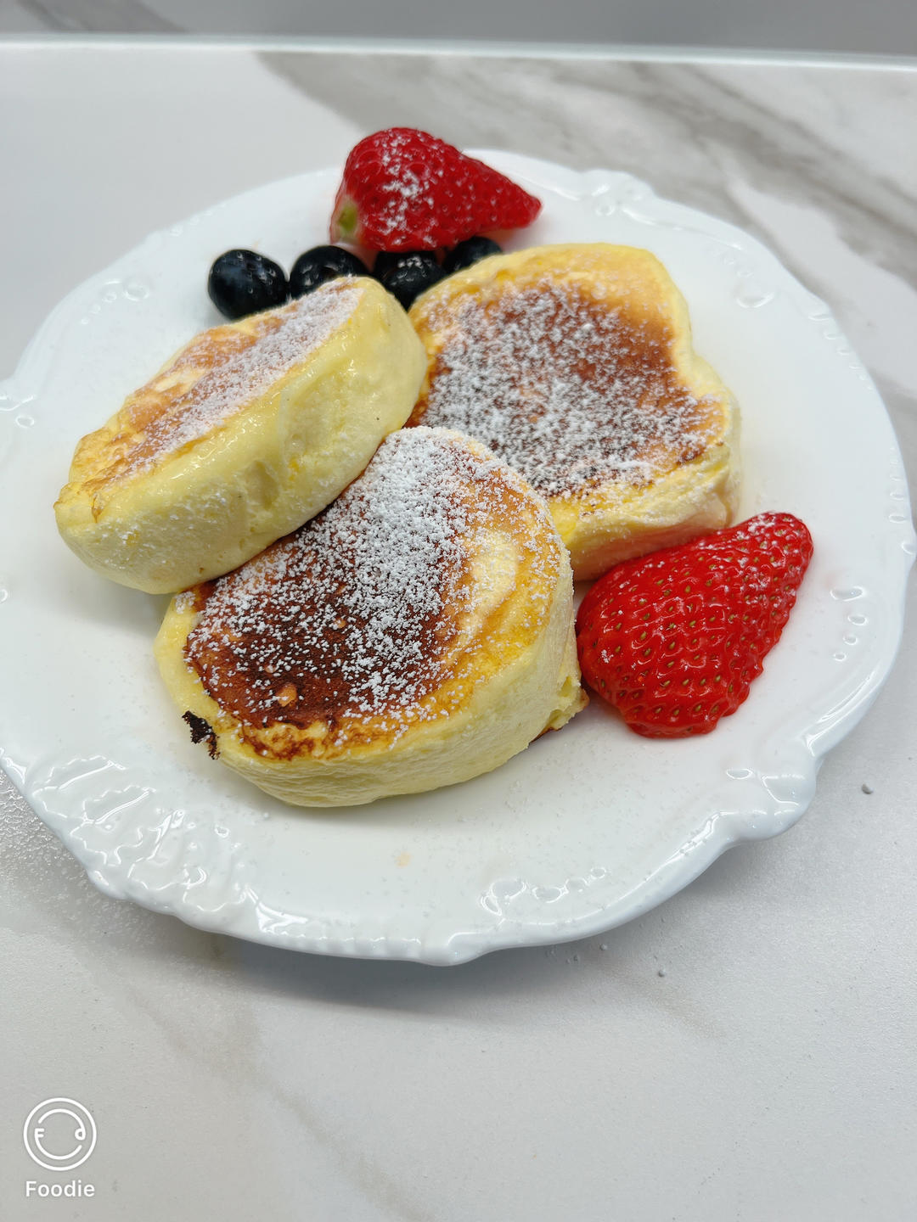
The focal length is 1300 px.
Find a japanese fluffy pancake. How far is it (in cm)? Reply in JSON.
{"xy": [383, 633], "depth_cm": 23.9}
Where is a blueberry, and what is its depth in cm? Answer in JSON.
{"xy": [246, 283], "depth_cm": 29.9}
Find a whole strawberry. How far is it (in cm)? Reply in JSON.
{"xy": [691, 624], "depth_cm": 24.3}
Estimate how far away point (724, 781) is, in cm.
23.4
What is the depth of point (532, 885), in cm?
22.8
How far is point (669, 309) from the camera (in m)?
0.28
